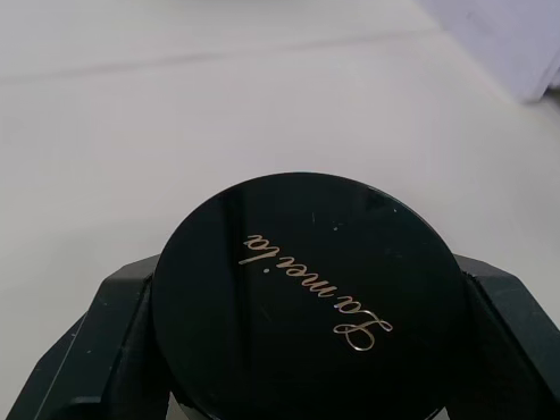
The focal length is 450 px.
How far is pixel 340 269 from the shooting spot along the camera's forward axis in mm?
74

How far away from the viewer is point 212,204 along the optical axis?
80mm

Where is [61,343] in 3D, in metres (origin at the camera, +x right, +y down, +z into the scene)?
(-0.031, 0.019, 0.060)

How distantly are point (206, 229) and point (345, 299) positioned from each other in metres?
0.026

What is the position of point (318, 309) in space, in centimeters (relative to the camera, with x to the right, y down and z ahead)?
(0.6, 1.6, 7.0)

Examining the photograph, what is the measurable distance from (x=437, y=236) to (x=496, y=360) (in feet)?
0.074

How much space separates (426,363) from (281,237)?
3.0 centimetres

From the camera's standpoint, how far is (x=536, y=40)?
176mm

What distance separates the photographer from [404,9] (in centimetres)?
24.5

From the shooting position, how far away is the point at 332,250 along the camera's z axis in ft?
0.251

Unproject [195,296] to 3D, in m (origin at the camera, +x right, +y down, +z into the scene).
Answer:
(-0.013, 0.014, 0.069)

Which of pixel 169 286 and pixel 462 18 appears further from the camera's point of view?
pixel 462 18

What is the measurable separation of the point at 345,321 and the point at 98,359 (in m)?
0.036

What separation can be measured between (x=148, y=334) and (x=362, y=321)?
0.034 m

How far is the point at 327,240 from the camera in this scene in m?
0.078

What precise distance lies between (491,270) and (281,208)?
0.124 ft

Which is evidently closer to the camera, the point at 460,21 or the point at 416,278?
the point at 416,278

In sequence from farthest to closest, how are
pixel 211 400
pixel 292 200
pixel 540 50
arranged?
1. pixel 540 50
2. pixel 292 200
3. pixel 211 400

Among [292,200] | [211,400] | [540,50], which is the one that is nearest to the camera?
[211,400]

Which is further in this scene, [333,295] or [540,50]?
[540,50]

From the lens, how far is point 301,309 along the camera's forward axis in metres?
0.070

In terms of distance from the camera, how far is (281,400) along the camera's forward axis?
0.200 ft

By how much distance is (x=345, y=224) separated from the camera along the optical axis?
0.080 meters
